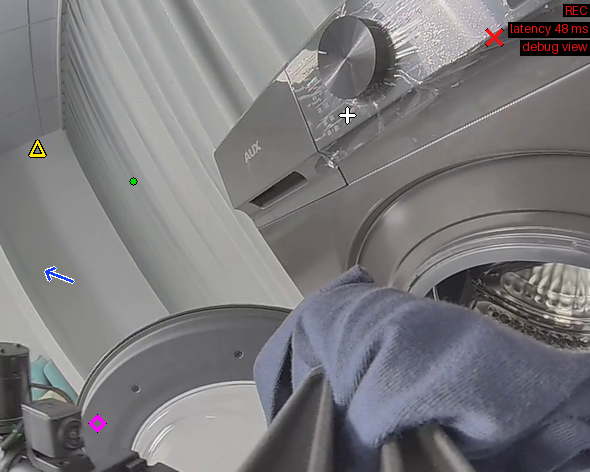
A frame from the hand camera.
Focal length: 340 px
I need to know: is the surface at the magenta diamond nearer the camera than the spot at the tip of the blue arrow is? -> Yes
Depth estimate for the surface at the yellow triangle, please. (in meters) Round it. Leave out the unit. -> 3.5
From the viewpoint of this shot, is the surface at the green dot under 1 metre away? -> No
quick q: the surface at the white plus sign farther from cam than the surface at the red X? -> Yes
